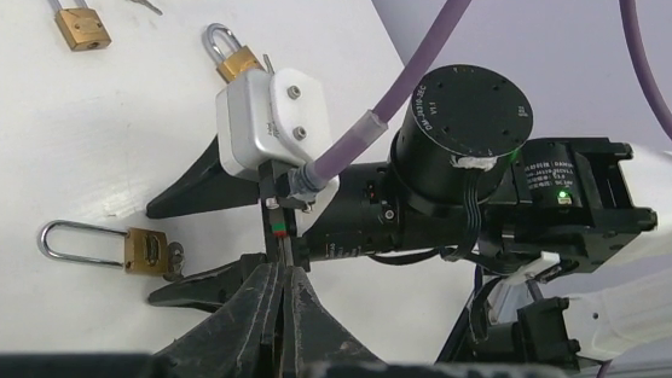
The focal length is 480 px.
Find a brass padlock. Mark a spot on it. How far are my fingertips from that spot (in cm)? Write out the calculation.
Where the fingertips would meet: pixel (284, 272), depth ≈ 15.0 cm
Brass padlock: pixel (150, 255), depth ≈ 31.4 cm
Ahead = object depth − fingertip depth = 31.4 − 15.0 = 16.4 cm
Right of the fingertips ≈ -9.4 cm
Down from the fingertips ≈ 0.7 cm
Straight-line distance = √(ahead² + right² + down²) = √(16.4² + (-9.4)² + 0.7²) = 18.9 cm
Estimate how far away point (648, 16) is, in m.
0.626
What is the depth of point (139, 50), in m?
0.375
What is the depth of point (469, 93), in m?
0.212
